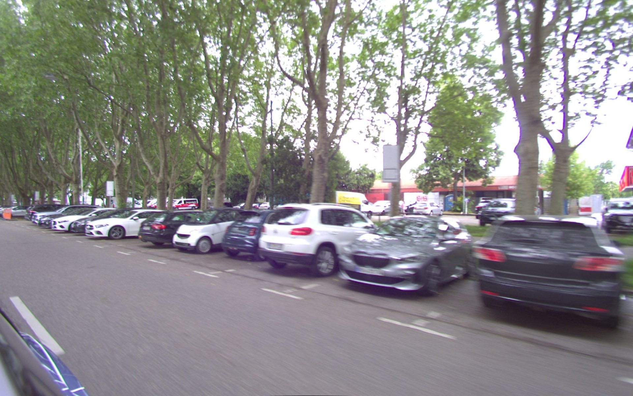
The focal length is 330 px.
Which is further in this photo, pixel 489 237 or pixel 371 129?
pixel 371 129

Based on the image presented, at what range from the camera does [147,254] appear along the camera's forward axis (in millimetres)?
10782

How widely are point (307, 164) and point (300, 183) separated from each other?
1487 mm

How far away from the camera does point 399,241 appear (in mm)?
6296

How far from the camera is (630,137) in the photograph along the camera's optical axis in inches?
1355

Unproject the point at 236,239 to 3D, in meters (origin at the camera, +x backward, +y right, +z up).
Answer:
(-9.58, -2.18, -1.21)

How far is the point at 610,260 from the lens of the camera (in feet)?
12.7

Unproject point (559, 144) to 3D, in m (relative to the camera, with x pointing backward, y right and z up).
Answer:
(-31.13, 23.43, 4.79)

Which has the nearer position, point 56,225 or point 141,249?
point 141,249

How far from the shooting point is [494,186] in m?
37.7

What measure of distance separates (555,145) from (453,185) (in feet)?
32.5

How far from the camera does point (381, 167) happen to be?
36.2ft

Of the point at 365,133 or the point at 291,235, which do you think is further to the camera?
the point at 365,133

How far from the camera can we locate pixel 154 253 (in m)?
11.1

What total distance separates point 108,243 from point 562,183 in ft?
115

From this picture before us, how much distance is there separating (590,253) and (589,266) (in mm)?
202

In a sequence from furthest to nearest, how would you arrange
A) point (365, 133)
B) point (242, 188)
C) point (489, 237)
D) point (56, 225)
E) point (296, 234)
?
point (242, 188) → point (365, 133) → point (56, 225) → point (296, 234) → point (489, 237)

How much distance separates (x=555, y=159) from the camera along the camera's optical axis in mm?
30575

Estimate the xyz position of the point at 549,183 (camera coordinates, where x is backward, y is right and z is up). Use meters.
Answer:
(-30.19, 21.85, 1.16)

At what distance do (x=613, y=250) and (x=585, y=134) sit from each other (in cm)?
1257

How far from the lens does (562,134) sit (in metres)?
30.6

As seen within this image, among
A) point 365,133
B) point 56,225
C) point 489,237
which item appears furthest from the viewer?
point 365,133

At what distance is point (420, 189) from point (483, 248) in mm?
33942
